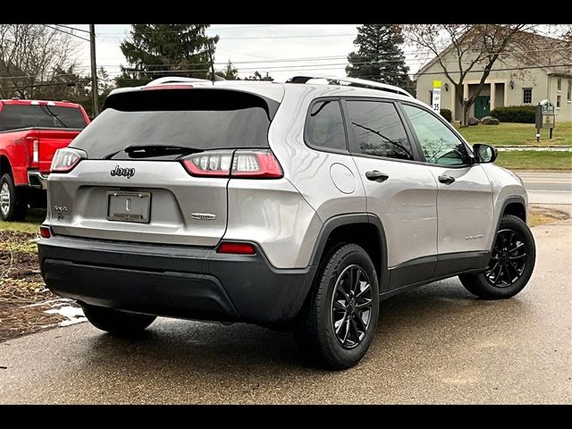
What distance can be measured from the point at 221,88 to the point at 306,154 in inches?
25.3

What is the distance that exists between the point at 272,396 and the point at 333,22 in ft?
9.51

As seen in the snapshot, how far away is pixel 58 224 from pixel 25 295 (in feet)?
6.99

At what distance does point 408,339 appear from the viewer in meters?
5.01

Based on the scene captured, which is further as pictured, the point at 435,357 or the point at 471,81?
the point at 471,81

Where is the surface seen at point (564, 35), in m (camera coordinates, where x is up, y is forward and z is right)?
(10.70, 40.56, 16.63)

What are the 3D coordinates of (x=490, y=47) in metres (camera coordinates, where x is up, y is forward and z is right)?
(11.62, 47.34, 14.24)

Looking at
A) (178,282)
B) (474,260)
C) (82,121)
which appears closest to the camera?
(178,282)

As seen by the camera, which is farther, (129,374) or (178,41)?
(178,41)

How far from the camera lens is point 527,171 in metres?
25.6

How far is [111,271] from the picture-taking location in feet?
12.9

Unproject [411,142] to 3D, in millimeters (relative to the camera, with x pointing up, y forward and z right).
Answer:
(550, 5188, 959)

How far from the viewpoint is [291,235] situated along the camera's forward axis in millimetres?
3855

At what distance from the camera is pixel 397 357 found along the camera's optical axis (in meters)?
4.59

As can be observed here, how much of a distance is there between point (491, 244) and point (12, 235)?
633 cm

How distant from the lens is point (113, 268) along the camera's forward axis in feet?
12.9

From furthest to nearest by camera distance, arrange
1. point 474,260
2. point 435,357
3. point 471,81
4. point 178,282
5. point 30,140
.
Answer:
point 471,81, point 30,140, point 474,260, point 435,357, point 178,282

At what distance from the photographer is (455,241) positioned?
5.47m

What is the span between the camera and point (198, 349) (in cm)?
475

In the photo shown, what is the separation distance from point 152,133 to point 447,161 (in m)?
2.59

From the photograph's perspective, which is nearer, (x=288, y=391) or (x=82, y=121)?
(x=288, y=391)

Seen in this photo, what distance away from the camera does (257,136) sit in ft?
12.9

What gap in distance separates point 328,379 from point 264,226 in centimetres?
108
